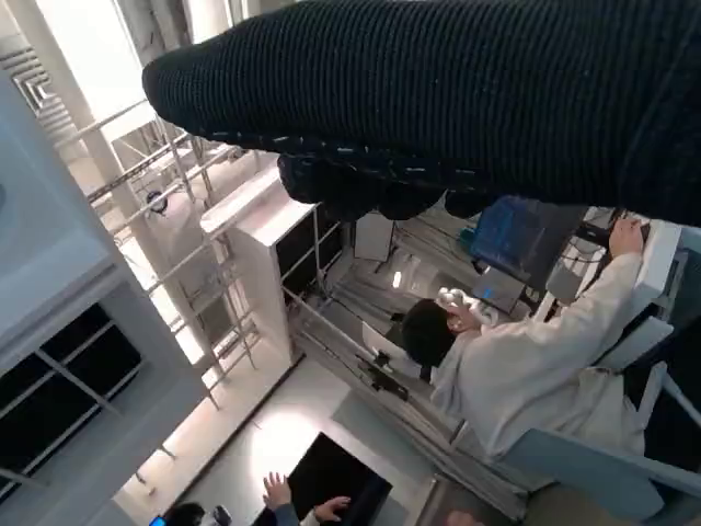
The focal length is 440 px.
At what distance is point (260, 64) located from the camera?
73mm

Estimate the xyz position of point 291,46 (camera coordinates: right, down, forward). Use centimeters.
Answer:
(-0.9, -3.4, 7.0)

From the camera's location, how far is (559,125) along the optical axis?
0.186 ft

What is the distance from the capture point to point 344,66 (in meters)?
0.066

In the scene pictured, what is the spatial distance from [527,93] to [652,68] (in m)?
0.013

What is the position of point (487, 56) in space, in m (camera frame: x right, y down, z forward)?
(0.018, -0.027, 0.058)

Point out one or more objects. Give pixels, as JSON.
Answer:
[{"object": "seated person", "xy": [526, 374]}]

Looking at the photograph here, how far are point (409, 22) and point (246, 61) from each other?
2.8 centimetres

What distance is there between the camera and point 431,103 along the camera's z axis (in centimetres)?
6.2

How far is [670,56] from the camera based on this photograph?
0.048 meters

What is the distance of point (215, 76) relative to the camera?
0.077 metres

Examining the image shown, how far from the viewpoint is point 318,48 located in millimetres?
68

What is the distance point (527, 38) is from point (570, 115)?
11 mm

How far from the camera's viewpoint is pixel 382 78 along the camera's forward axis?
6.4cm
